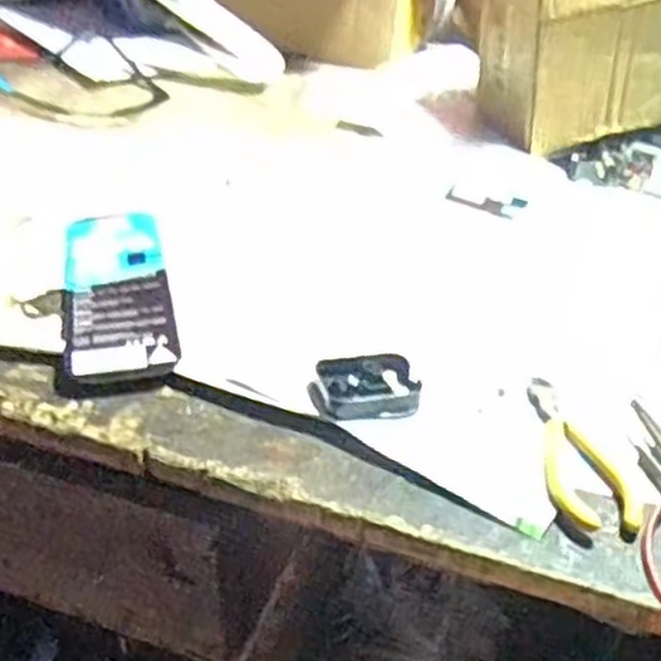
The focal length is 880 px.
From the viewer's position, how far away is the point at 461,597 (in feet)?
1.542

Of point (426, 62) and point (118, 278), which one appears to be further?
point (426, 62)

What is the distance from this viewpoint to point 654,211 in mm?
604

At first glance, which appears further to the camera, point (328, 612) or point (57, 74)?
point (57, 74)

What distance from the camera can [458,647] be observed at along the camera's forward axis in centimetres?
46.6

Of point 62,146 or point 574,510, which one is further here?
point 62,146

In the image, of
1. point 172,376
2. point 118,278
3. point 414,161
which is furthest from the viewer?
point 414,161

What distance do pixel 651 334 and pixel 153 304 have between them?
28.0 centimetres

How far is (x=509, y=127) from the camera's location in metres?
0.671

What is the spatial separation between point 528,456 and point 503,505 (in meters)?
0.036

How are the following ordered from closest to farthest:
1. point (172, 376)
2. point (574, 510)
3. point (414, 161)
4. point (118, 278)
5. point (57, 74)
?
point (574, 510)
point (172, 376)
point (118, 278)
point (414, 161)
point (57, 74)

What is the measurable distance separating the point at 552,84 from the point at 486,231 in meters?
0.129

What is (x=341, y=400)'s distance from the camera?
42.9 cm

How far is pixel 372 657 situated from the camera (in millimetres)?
466

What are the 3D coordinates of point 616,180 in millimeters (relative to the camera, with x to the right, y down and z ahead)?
(208, -109, 642)

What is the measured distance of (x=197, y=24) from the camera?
2.458 ft

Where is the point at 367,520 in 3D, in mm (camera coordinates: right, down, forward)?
(16, 84, 386)

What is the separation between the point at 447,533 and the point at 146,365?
0.176 m

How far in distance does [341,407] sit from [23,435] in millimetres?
157

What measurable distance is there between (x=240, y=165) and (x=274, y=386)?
10.28 inches

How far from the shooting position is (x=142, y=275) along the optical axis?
0.527 m

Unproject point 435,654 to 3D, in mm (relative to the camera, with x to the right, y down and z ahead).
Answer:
(56, 174, 463)

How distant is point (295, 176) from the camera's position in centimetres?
64.2
